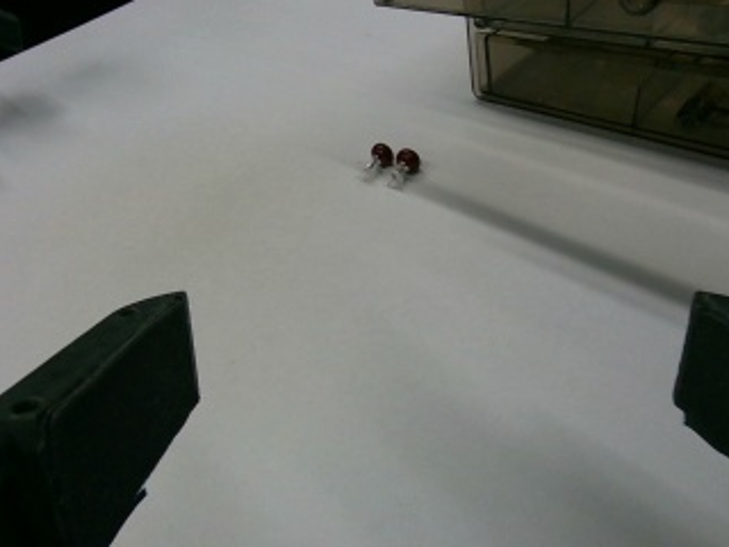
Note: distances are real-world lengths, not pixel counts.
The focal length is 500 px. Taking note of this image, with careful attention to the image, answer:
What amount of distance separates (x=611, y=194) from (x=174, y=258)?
18.5 centimetres

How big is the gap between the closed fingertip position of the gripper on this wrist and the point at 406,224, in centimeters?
9.3

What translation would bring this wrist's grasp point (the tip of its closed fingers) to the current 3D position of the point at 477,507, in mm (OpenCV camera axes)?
(14, 52, 10)

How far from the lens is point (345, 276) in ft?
0.62

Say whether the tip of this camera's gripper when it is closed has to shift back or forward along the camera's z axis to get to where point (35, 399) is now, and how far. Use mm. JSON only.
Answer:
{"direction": "back", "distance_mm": 54}

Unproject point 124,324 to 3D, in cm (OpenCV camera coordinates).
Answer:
(-3.5, 0.8, 7.5)

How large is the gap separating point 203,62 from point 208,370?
0.30 metres

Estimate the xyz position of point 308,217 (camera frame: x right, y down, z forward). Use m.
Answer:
(-0.024, -0.025, 0.220)

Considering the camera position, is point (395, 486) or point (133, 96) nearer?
point (395, 486)

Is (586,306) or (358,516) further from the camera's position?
(586,306)

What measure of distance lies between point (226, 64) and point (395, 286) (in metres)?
0.27

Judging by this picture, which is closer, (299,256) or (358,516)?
(358,516)

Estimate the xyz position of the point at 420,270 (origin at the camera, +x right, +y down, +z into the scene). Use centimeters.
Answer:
(2.1, -0.1, 18.2)

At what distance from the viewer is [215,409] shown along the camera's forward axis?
0.16 metres

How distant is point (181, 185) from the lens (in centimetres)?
26.7

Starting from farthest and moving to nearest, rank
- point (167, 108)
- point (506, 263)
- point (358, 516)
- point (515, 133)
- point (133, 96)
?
point (133, 96)
point (167, 108)
point (515, 133)
point (506, 263)
point (358, 516)

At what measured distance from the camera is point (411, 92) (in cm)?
27.5

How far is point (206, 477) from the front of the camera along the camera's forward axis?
5.81 inches

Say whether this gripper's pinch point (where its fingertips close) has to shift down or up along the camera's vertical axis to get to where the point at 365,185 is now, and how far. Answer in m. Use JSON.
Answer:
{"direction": "up", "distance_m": 0.046}

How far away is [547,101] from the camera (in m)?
0.22

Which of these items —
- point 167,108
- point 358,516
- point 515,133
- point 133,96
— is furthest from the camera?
point 133,96

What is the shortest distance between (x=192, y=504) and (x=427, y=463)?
0.07 meters

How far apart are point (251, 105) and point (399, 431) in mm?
241

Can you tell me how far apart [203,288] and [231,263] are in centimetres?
1.5

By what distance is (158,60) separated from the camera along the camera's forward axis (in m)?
0.42

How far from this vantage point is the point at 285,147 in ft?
0.88

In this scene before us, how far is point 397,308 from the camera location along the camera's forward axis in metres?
0.17
